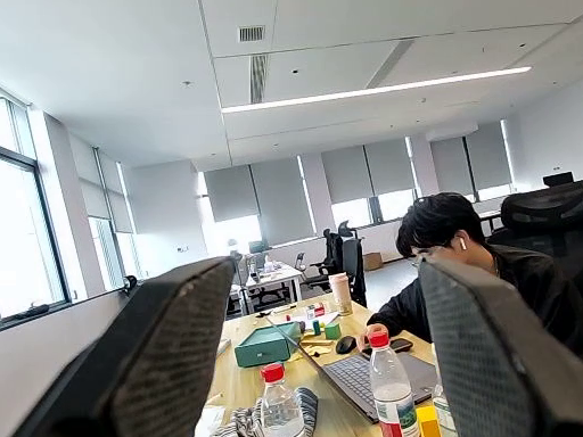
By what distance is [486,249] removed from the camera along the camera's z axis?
954 millimetres

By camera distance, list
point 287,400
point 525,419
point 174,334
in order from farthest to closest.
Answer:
1. point 287,400
2. point 174,334
3. point 525,419

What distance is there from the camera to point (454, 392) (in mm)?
73

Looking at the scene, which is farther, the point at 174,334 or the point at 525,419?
the point at 174,334

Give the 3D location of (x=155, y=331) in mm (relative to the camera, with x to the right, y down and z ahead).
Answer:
(-24, 20, 63)

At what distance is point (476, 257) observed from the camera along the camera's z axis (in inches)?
36.15

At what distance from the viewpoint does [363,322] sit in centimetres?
132.5

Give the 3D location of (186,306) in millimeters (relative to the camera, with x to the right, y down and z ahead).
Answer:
(-22, 18, 72)

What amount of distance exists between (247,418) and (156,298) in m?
0.790

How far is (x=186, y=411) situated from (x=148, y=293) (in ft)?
0.084

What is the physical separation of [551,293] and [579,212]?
17.31 inches

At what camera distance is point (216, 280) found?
8.5 cm

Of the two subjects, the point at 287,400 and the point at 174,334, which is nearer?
the point at 174,334

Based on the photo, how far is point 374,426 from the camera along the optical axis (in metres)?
0.666

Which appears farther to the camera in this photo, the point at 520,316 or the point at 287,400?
the point at 287,400

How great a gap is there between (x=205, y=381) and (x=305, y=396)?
2.701ft

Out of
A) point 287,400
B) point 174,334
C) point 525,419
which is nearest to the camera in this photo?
point 525,419

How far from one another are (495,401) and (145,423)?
6.0 cm

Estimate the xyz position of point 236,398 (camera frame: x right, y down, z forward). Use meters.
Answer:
(-0.150, 0.496, 0.941)

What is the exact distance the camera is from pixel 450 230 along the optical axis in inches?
36.08

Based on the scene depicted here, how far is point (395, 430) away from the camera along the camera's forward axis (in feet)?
1.707

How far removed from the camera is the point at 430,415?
59.4cm
